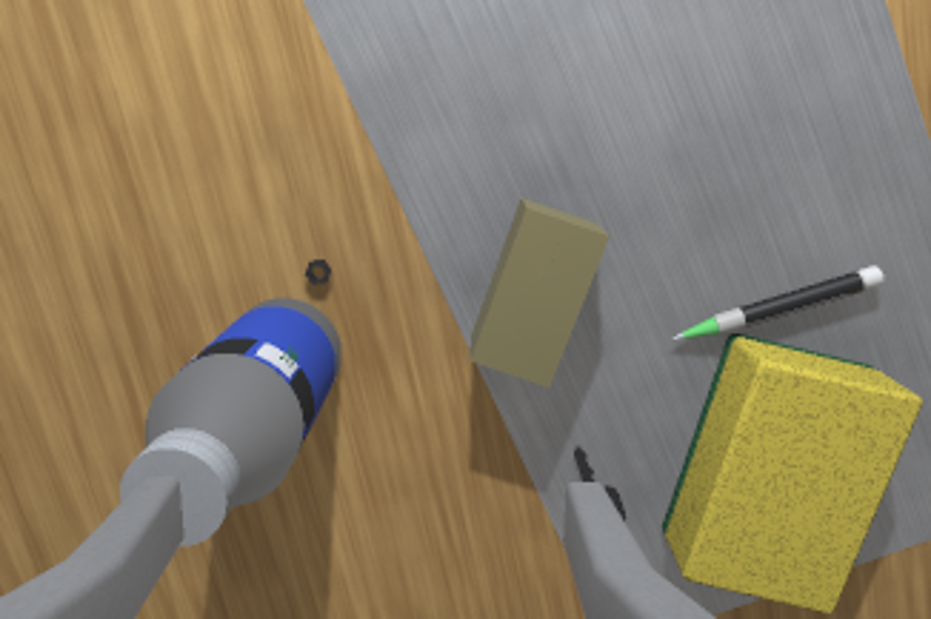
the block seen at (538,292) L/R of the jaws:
right
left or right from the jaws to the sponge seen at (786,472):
right
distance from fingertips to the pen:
24 centimeters
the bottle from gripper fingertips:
12 centimeters
